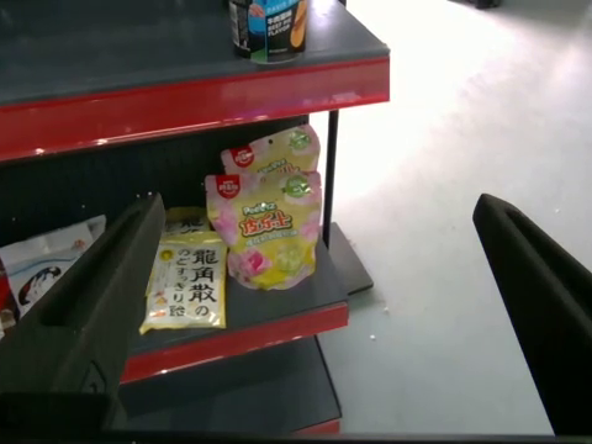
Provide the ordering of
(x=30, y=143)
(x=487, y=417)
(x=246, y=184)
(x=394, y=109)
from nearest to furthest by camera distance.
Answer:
1. (x=30, y=143)
2. (x=246, y=184)
3. (x=487, y=417)
4. (x=394, y=109)

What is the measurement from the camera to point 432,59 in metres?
2.50

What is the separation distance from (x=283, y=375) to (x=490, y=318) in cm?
74.2

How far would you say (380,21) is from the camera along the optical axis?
287.2 centimetres

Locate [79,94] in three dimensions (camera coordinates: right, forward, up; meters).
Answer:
(-0.171, 0.313, 0.101)

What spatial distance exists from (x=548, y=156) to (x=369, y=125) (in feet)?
2.76

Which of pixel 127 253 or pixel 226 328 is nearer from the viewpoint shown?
pixel 127 253

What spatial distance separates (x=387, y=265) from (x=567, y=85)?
176.5cm

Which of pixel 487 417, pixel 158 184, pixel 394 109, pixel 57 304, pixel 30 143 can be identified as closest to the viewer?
pixel 57 304

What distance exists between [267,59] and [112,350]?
31.0cm

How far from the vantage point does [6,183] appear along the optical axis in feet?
2.35

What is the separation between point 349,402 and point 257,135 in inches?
31.83

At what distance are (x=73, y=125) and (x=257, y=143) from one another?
352 millimetres

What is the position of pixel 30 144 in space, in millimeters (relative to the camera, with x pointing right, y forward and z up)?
(-210, 312, 61)

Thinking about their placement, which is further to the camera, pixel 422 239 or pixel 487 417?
pixel 422 239

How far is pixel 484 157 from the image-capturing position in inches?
74.49

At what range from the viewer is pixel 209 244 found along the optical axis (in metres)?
0.73

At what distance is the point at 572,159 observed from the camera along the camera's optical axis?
1.91 meters

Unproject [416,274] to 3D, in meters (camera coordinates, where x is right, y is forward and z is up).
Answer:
(0.420, 1.432, -0.184)

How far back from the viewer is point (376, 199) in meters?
1.68

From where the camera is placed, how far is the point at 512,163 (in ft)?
6.16

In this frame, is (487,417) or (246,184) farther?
(487,417)

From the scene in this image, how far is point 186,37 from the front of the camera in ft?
1.29
